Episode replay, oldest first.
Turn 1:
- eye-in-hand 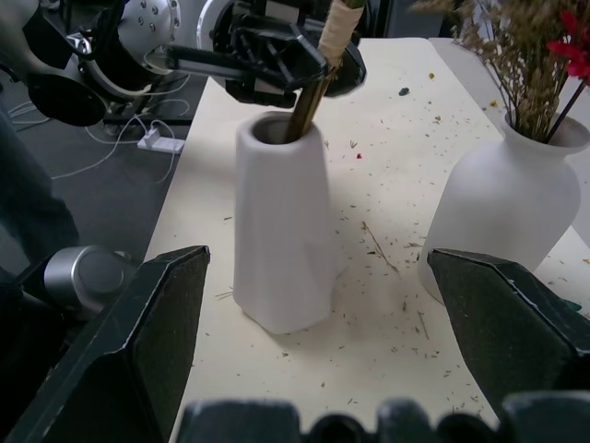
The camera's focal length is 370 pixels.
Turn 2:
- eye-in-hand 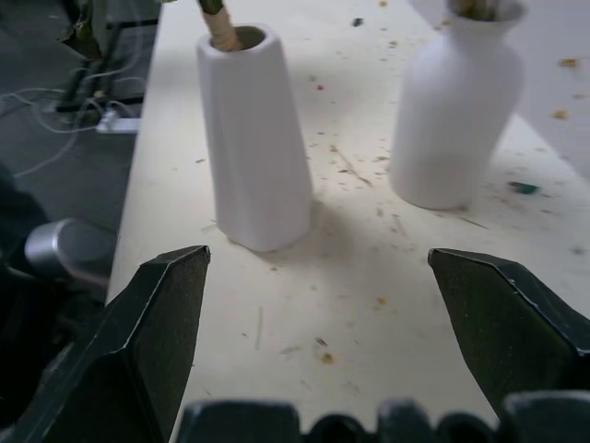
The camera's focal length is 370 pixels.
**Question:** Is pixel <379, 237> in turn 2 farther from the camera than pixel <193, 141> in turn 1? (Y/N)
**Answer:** N.

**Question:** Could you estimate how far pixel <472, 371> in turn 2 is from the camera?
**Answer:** Approximately 83 mm.

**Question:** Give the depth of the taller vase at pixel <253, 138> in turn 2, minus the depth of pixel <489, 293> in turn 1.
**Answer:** 115 mm.

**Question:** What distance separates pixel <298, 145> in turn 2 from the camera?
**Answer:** Approximately 216 mm.

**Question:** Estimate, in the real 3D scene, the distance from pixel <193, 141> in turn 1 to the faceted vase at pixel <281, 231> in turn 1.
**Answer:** Approximately 283 mm.

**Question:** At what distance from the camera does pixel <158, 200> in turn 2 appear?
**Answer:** Approximately 309 mm.

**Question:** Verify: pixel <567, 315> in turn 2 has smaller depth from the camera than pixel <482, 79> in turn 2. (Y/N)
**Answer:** Y.

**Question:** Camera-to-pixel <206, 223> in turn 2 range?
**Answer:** Approximately 286 mm.

